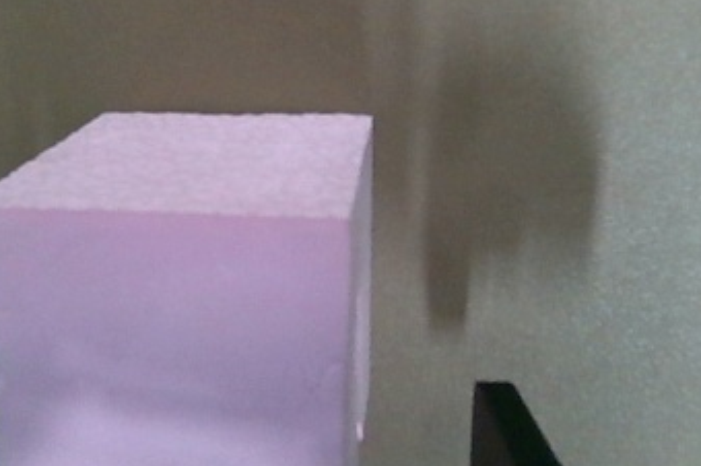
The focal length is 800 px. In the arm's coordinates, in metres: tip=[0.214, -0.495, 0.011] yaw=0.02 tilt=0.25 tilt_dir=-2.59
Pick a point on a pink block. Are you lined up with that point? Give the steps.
Pink block: pixel (170, 267)
Where the gripper would land: (238, 422)
Error right in the picture: about 0.003 m
Error up in the picture: about 0.051 m
Picture right, in the arm's axes = (cos(yaw), sin(yaw)) = (cos(0.02), sin(0.02)) = (1.000, 0.020)
Picture up, in the arm's axes = (-sin(yaw), cos(yaw)) = (-0.020, 1.000)
Move = error right * picture right + error up * picture up = 0.003 * (1.000, 0.020) + 0.051 * (-0.020, 1.000) = (0.002, 0.051) m
New position = tip + move = (0.214, -0.495) + (0.002, 0.051) = (0.216, -0.444) m
Distance to move = sqrt(0.002^2 + 0.051^2) = 0.051 m
Lined up (within 0.02 m)? 0.051 >= 0.02, so no
